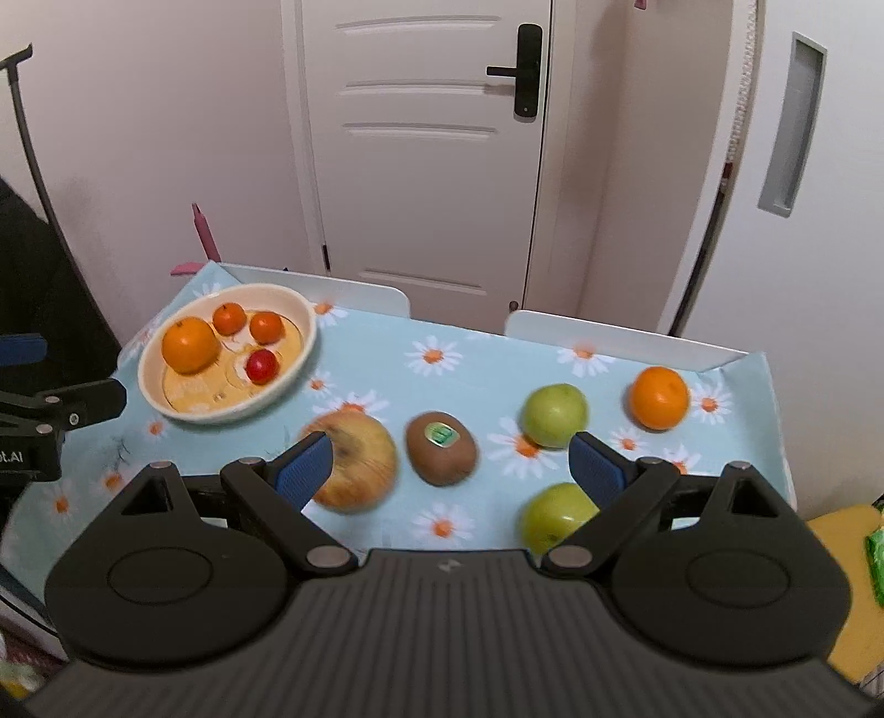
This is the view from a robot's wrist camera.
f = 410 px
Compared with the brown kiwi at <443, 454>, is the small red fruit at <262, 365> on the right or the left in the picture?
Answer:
Left.
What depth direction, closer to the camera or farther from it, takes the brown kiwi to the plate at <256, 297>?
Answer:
Farther.
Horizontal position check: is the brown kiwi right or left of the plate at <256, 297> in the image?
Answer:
Right.
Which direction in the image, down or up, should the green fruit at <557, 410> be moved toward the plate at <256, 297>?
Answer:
Up.
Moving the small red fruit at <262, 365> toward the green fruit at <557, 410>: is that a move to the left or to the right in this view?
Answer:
Right.
